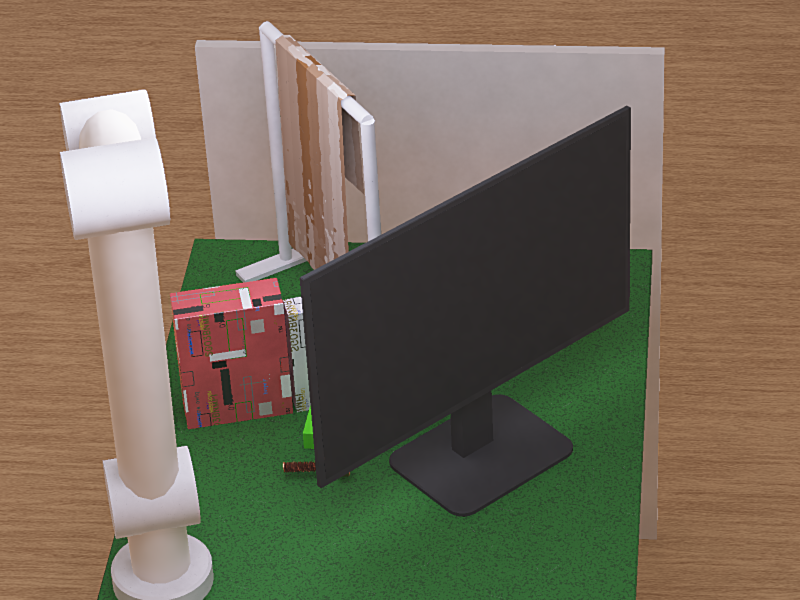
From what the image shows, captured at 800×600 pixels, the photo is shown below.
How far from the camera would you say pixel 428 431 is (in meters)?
3.856

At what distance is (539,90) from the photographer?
4.267 m

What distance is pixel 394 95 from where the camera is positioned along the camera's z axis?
4300mm

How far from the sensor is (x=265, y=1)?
20.725 ft

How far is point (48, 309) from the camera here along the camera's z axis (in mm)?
5427

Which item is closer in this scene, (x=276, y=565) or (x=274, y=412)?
(x=276, y=565)

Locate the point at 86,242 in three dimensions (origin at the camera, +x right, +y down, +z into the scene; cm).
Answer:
(-64.1, -11.8, 560.0)

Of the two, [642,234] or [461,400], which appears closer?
[461,400]

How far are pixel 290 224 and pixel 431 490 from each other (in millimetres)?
533

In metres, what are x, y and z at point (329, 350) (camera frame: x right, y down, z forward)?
(-0.090, 0.065, 3.499)

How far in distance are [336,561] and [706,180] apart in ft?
7.260

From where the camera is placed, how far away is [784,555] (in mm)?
4770

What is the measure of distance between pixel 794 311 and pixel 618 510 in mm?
1679

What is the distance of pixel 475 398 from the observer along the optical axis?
3.747 m

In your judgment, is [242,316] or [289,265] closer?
[242,316]

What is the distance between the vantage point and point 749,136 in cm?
579.3

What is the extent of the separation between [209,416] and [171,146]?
80.46 inches

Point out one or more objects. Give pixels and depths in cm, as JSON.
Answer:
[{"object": "monitor", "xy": [469, 321], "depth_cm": 366.0}]
